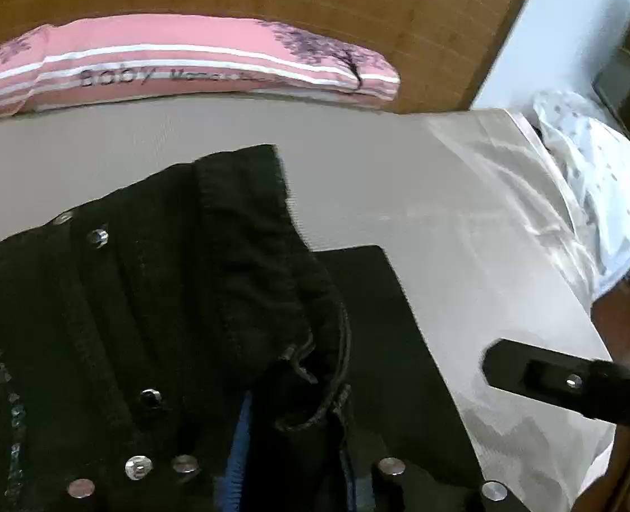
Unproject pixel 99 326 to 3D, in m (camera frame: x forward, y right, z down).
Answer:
(0.109, -0.080, 0.024)

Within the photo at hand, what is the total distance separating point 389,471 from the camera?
0.070 metres

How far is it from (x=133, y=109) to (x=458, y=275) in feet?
1.341

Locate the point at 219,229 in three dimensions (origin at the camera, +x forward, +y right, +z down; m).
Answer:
(0.130, -0.037, -0.011)

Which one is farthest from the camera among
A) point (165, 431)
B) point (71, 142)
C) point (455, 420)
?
point (71, 142)

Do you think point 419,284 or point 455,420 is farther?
point 419,284

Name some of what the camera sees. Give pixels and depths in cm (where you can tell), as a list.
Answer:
- white spotted cloth [599,176]
- grey mattress [426,198]: 39.7 cm
- pink striped pillow [172,63]: 35.8 cm

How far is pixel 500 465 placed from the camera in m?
0.179

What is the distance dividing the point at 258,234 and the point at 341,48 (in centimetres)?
51.8

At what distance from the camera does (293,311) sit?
0.121 metres

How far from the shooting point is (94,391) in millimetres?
102

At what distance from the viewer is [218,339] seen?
116mm

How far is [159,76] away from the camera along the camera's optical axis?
0.360 metres

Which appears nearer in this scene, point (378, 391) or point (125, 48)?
point (378, 391)

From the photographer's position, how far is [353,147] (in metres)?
0.428

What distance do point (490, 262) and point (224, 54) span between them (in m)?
0.412

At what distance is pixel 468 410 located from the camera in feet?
0.672

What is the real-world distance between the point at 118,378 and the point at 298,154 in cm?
31.3
